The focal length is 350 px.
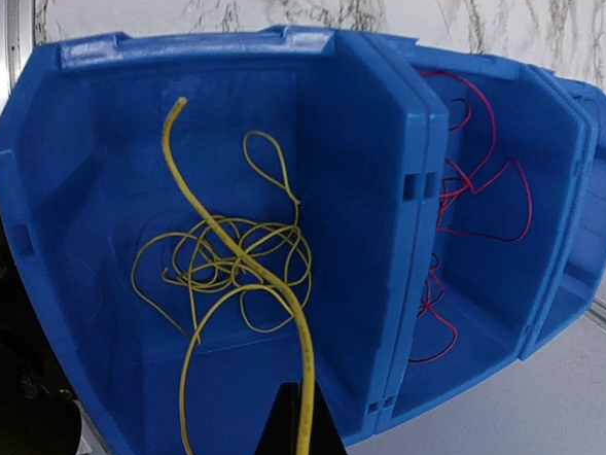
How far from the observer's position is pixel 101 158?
0.591 ft

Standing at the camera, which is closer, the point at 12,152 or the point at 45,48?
the point at 12,152

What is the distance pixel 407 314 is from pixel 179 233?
0.143 m

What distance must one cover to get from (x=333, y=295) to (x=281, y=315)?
7.5 centimetres

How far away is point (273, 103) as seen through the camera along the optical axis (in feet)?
0.685

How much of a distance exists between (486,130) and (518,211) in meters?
0.068

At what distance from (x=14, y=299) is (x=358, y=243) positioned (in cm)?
20.0

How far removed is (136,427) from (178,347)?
0.085 metres

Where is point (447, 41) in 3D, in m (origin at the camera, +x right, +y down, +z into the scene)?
(0.115, -0.147, 0.240)

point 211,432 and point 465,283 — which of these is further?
point 465,283

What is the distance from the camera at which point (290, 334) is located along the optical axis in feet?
0.887

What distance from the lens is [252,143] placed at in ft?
0.708

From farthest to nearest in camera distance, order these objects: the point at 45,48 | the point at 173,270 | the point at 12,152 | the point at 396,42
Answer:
the point at 173,270
the point at 396,42
the point at 45,48
the point at 12,152

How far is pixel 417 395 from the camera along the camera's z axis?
0.725ft

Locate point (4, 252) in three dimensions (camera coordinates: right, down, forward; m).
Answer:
(-0.200, 0.019, 0.179)

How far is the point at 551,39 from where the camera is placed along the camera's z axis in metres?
0.284

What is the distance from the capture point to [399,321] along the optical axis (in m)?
0.164

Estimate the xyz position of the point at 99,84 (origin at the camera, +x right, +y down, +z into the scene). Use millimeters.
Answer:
(-113, -78, 163)

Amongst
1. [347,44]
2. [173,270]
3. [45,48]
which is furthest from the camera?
[173,270]

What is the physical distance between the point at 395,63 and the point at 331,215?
0.086 meters

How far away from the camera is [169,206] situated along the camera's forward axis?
0.689 ft

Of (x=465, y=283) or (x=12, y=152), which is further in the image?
(x=465, y=283)

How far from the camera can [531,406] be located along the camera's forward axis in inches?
13.74
